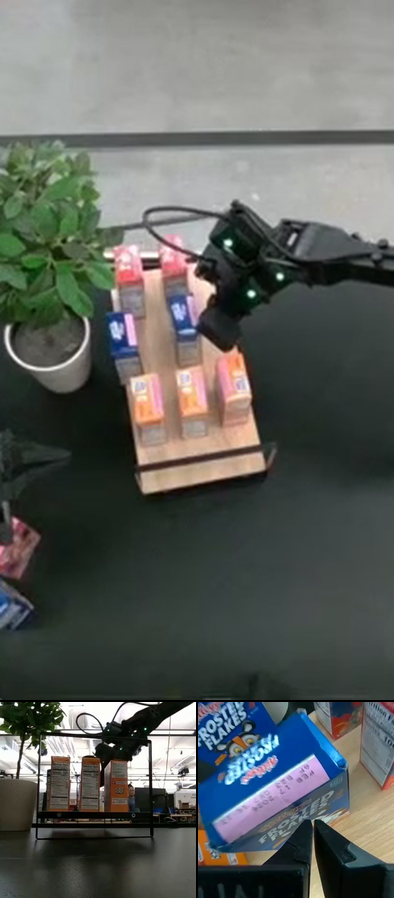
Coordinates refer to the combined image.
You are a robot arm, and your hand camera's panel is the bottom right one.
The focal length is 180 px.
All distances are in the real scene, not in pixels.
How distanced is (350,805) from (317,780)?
119 mm

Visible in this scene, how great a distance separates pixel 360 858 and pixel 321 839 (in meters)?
0.02

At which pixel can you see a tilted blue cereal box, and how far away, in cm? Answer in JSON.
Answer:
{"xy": [275, 805], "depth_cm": 8.3}

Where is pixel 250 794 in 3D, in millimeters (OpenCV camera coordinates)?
(-21, -2, 83)

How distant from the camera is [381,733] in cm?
10.8

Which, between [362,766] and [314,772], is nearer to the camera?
[314,772]

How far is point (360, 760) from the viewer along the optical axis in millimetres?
189

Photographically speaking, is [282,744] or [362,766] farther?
[362,766]

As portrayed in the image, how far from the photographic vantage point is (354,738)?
0.20 metres

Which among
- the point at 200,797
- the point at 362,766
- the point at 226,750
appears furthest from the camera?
the point at 362,766

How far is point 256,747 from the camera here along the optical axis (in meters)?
0.09

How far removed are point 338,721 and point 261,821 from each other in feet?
0.47

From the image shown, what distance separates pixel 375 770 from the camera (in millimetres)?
165

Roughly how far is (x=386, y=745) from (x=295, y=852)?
0.303 feet

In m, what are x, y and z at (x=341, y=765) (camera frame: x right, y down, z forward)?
(0.021, -0.016, 0.079)

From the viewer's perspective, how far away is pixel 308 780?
0.08 metres

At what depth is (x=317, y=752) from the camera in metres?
0.08

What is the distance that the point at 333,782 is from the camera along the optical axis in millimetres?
85
